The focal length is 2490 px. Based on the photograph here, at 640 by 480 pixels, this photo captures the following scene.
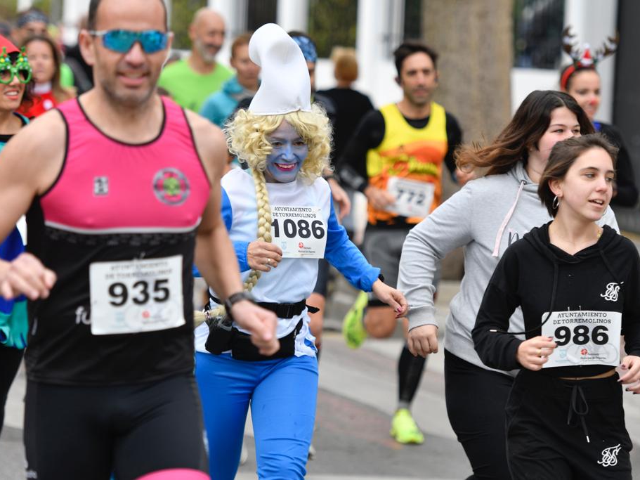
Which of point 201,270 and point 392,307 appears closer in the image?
point 201,270

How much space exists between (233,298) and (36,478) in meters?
0.80

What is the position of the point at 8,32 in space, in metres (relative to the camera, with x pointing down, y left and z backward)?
(-1.88, 2.82, -22.51)

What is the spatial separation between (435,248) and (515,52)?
24.8m

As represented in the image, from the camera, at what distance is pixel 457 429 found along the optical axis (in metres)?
9.35

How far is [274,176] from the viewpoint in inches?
370

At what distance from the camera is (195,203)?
22.2 feet

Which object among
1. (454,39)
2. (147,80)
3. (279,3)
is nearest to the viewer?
(147,80)

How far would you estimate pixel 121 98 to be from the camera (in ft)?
21.3

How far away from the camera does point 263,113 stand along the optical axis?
372 inches

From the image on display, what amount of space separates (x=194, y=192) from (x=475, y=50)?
16540mm

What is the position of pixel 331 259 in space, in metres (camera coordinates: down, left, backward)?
(0.08, -0.04, -9.90)

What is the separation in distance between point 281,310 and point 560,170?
1.18 metres

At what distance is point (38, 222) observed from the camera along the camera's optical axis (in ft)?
21.6

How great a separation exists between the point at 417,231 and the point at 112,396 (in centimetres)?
344

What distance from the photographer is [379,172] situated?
14837 mm

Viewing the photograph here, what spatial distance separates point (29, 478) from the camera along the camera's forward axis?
6.79m

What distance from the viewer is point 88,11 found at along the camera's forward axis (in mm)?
6798

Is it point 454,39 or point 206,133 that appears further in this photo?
point 454,39

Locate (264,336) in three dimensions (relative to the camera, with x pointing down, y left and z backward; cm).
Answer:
(26, 15, -677)

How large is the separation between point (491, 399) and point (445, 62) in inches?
554

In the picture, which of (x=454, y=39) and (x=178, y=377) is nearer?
(x=178, y=377)

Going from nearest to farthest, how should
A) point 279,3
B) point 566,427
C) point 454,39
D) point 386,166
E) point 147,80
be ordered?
point 147,80 < point 566,427 < point 386,166 < point 454,39 < point 279,3
